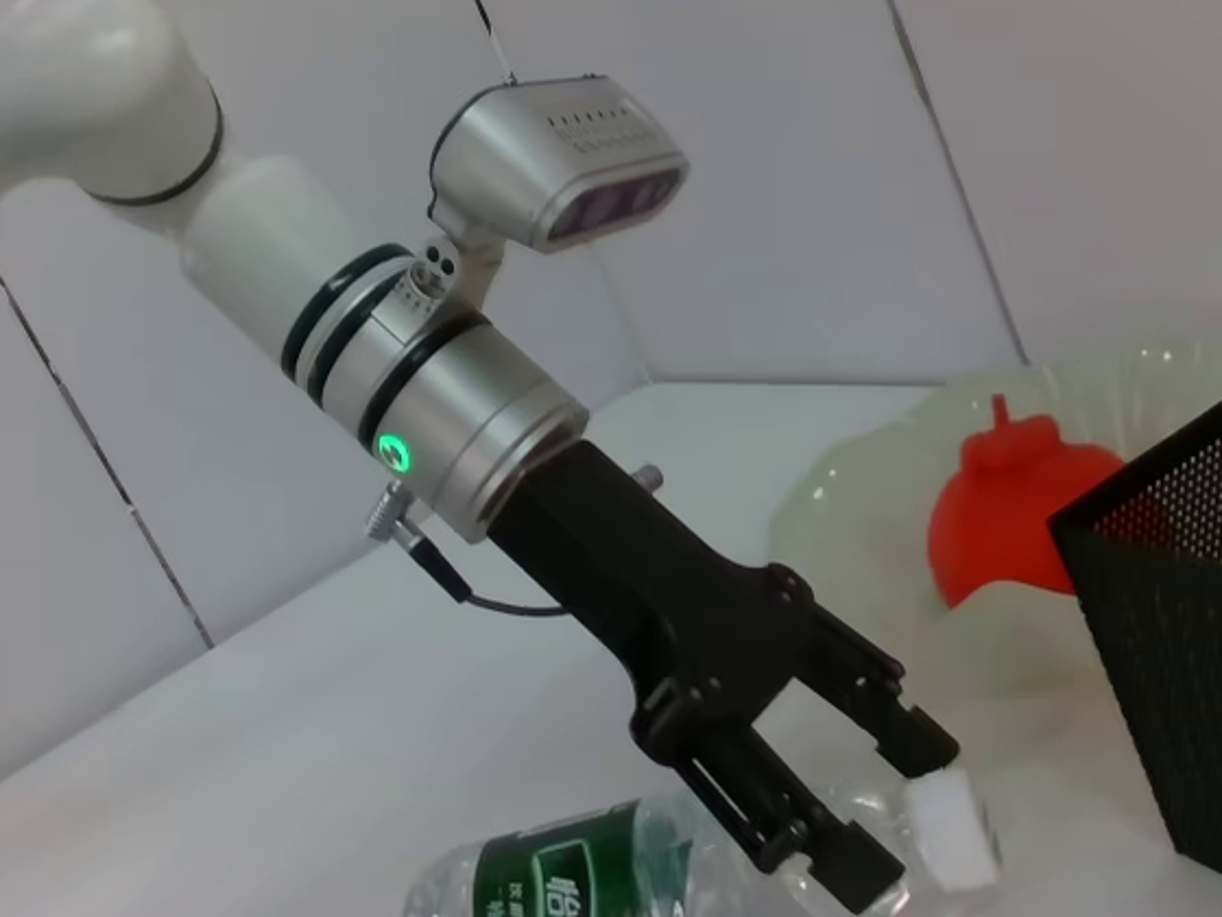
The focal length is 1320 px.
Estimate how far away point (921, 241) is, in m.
0.744
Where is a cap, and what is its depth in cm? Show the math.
Pixel: (952, 826)
Edge pixels: (914, 845), (982, 821)
Span in the image = √((982 − 914)² + (845 − 821)²) = 72 px
True span ≈ 2.0 cm
Depth = focal length × true span ÷ span in the image = 1320 × 2.0 ÷ 72 = 36.7 cm
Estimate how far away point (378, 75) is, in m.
0.982
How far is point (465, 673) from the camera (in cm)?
70.5
